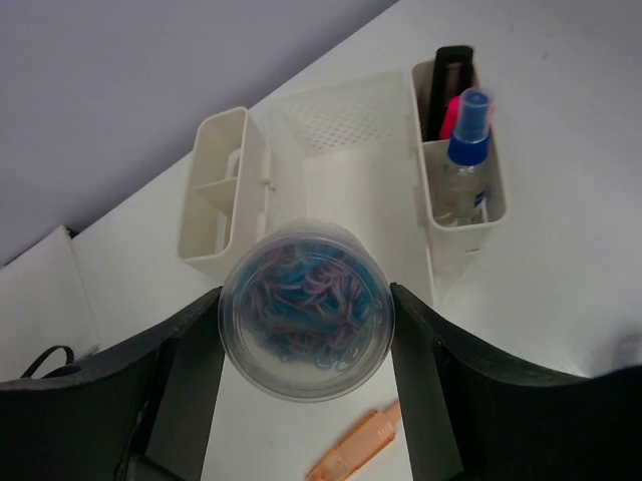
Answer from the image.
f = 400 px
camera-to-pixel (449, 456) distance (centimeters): 7.9
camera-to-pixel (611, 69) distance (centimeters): 36.3
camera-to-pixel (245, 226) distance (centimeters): 26.4
